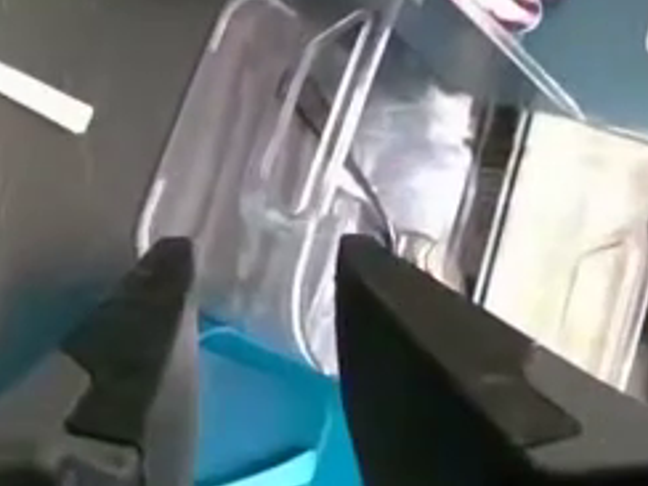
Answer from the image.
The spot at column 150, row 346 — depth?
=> 8cm
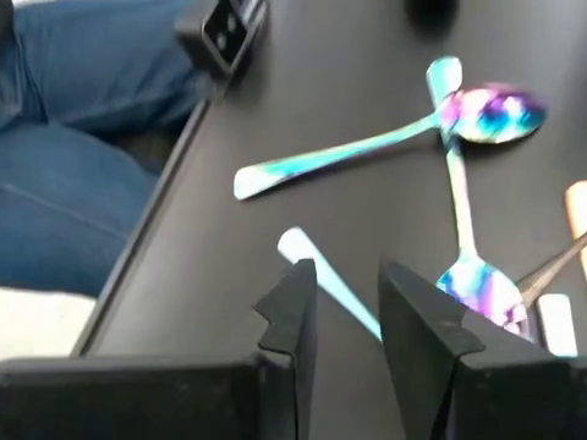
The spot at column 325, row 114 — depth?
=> 28cm
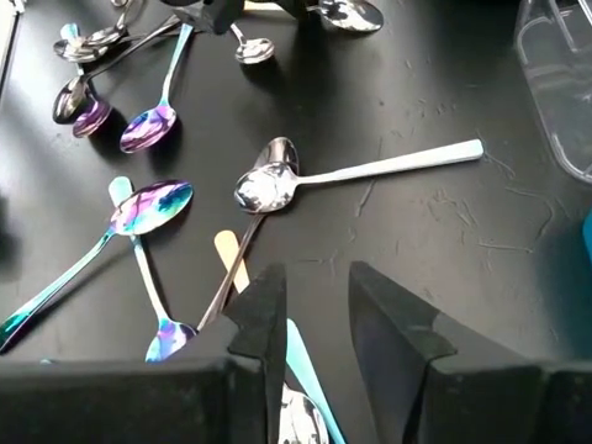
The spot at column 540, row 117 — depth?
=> 28cm
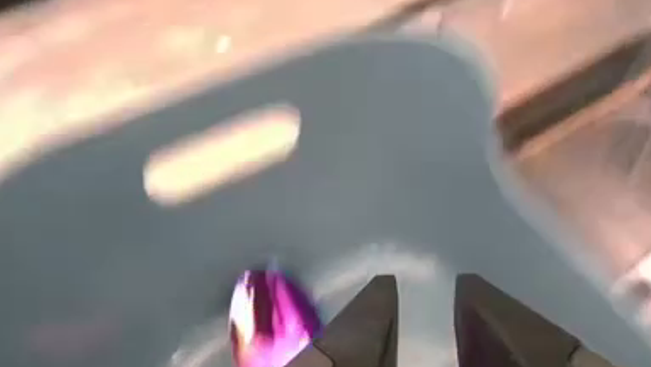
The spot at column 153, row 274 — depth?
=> 23cm
